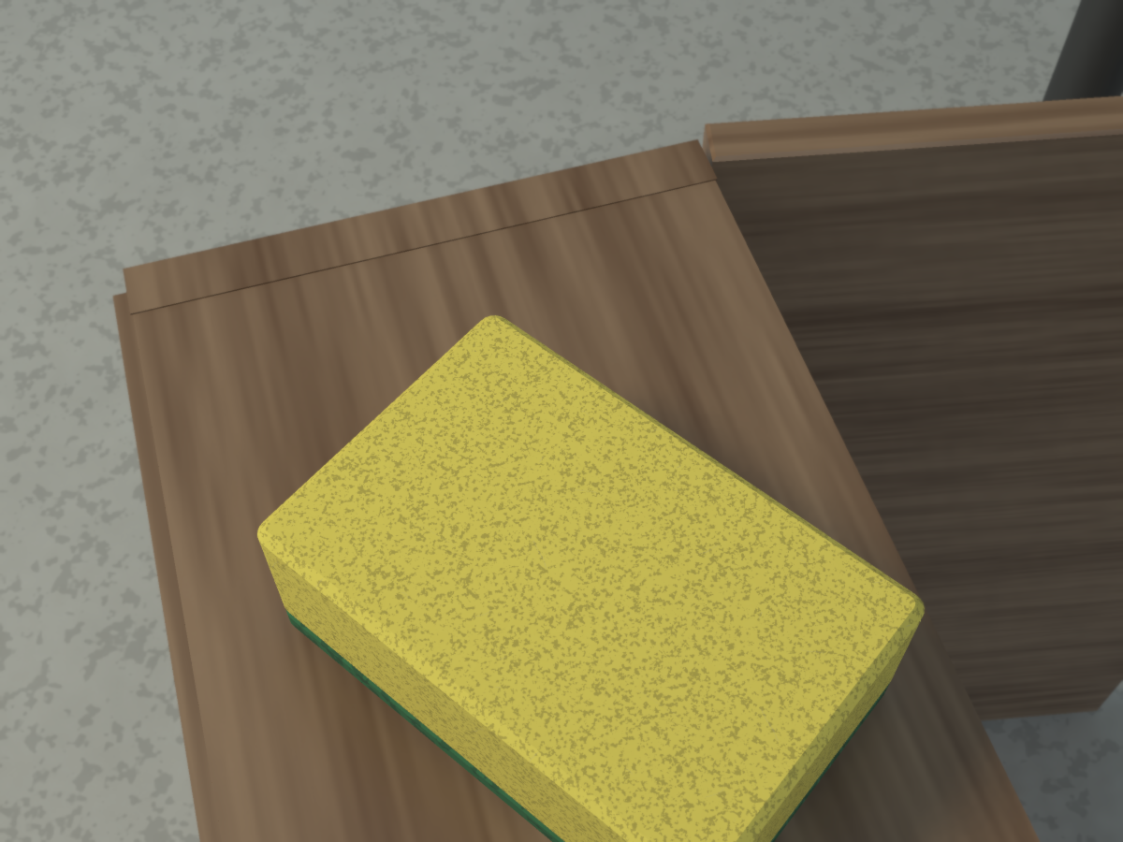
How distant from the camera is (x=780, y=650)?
9.75 inches

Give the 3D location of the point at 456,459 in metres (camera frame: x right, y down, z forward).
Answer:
(-0.020, 0.007, 0.270)

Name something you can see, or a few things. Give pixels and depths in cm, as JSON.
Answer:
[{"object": "sponge", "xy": [586, 602], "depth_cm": 25.3}]

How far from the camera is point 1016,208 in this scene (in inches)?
15.49

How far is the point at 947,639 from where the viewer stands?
2.120 ft

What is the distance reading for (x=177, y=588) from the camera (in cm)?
29.8

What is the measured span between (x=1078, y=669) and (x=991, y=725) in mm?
70

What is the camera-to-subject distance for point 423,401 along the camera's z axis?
0.909ft

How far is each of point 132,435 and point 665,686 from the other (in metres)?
0.665

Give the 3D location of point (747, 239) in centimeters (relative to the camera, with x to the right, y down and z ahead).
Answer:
(5.2, -5.1, 39.4)

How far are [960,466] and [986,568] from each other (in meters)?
0.092

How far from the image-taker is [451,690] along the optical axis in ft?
0.803

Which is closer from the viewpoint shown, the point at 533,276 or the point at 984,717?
the point at 533,276

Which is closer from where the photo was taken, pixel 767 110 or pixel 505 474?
pixel 505 474

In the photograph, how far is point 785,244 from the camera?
0.398 m

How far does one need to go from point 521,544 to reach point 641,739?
0.043 m

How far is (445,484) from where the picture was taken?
267 mm

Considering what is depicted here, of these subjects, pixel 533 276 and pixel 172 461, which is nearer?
pixel 172 461
